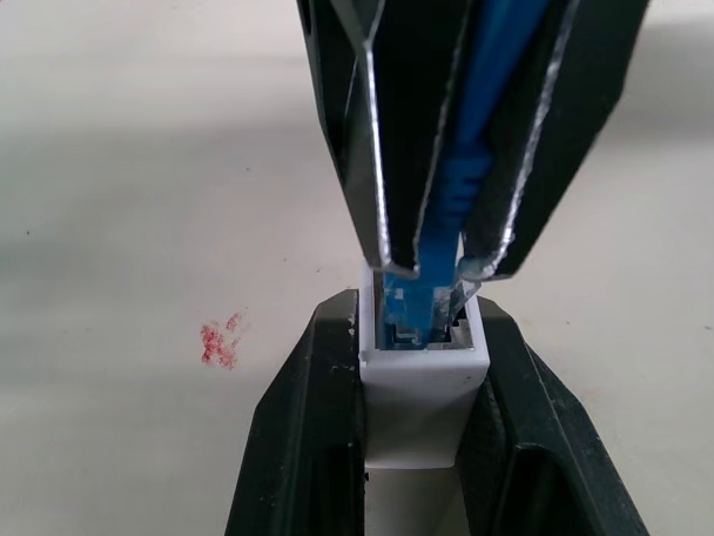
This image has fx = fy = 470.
The offset in depth of the spot at x=261, y=288 relative to the spot at x=505, y=355 is 5cm.
The offset in depth of the spot at x=226, y=368 relative to the spot at x=466, y=480 is 4cm.
The straight-line distance between the coupler located at x=424, y=381 and the spot at x=226, y=368 is 6cm.
The coupler located at x=424, y=381 has a depth from the camera of 7cm.
A straight line from the spot at x=466, y=480 to the spot at x=572, y=424 would be 2cm long.
